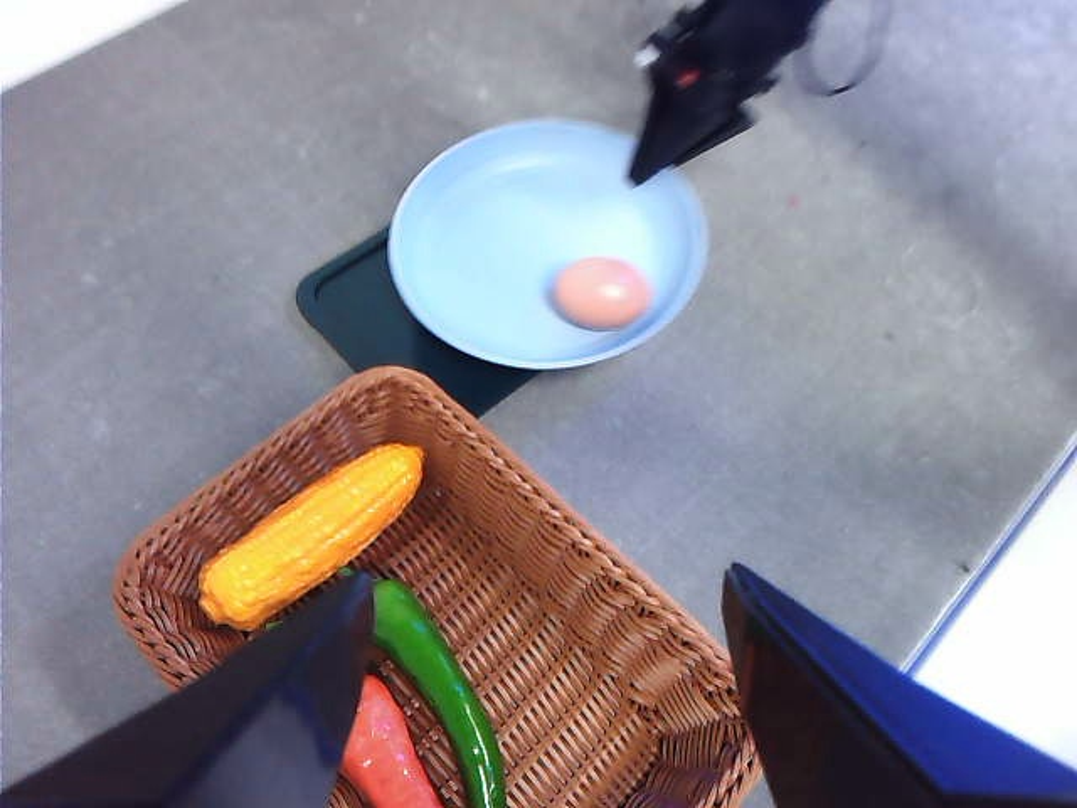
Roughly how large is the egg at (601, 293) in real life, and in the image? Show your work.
Actual size: about 6.7 cm
Opposite edges: (554, 293), (650, 293)
Size in the image = 650 - 554 = 96 px
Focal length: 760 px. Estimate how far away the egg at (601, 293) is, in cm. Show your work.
Depth = focal length * actual size / size in the image = 760 * 6.7 / 96 = 53.0 cm
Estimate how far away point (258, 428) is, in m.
0.50
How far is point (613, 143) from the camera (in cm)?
60.4
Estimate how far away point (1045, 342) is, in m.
0.55
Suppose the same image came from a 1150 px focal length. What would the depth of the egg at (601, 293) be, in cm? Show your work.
Depth = focal length * actual size / size in the image = 1150 * 6.7 / 96 = 80.3 cm
